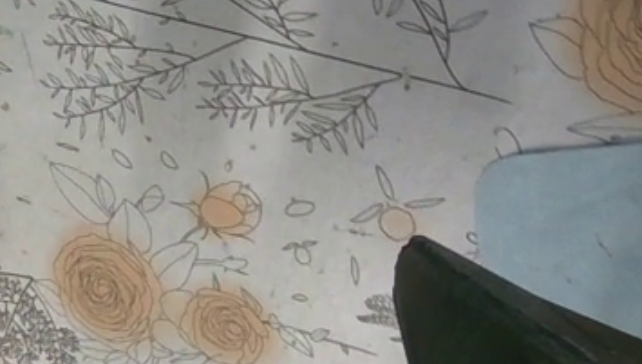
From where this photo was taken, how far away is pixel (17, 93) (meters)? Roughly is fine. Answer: 0.23 meters.
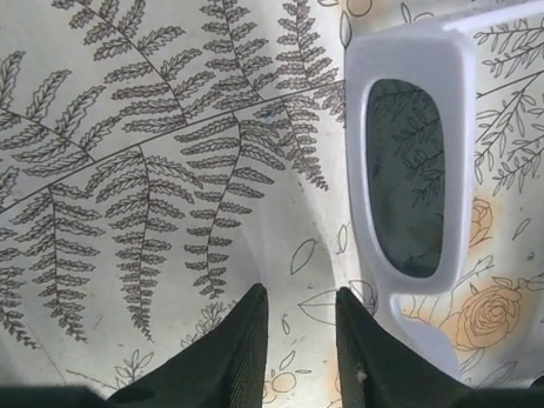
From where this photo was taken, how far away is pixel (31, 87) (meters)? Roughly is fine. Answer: 0.12 meters.
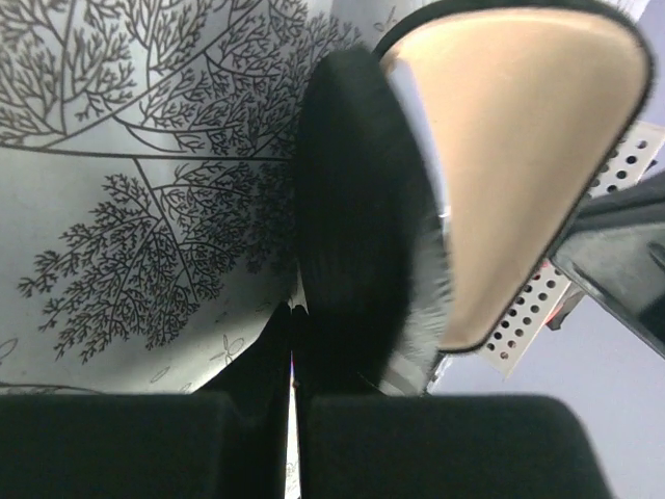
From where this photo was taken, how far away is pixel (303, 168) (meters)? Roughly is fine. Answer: 0.11 meters.
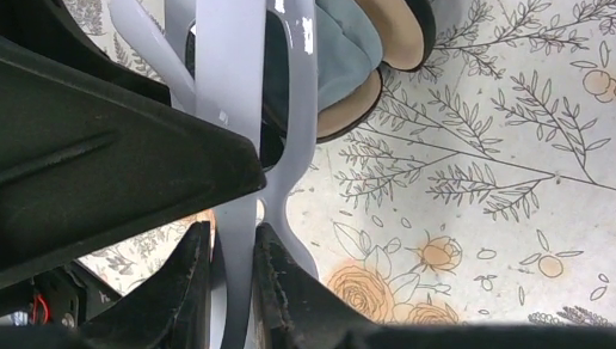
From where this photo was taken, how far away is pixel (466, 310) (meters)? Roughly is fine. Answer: 0.26 meters.
